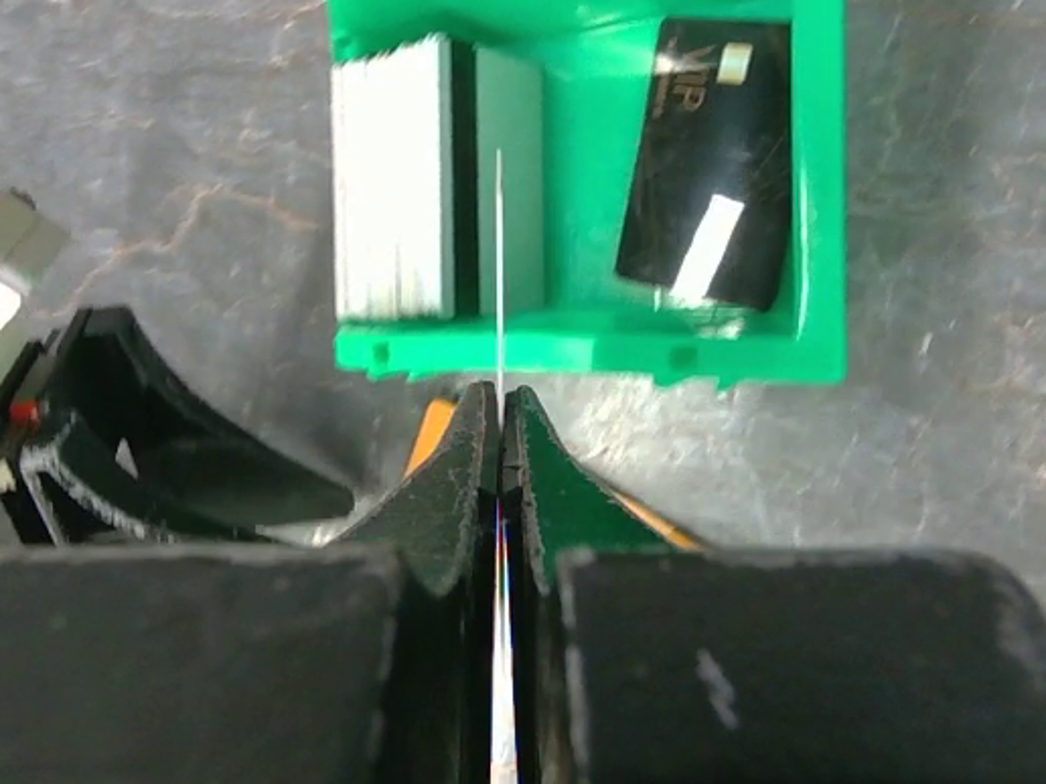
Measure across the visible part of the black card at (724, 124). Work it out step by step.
Physical size ≈ 9.0 cm
Edge pixels: (692, 305), (743, 24)
Size in pixels = √((743 − 692)² + (305 − 24)²) = 286 px
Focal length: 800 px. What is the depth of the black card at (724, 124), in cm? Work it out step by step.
Depth = focal length × physical size / size in pixels = 800 × 9.0 / 286 = 25.2 cm
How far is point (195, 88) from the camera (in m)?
0.374
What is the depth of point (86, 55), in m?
0.414
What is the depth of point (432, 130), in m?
0.241
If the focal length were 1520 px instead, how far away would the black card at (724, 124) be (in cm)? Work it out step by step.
Depth = focal length × physical size / size in pixels = 1520 × 9.0 / 286 = 47.8 cm
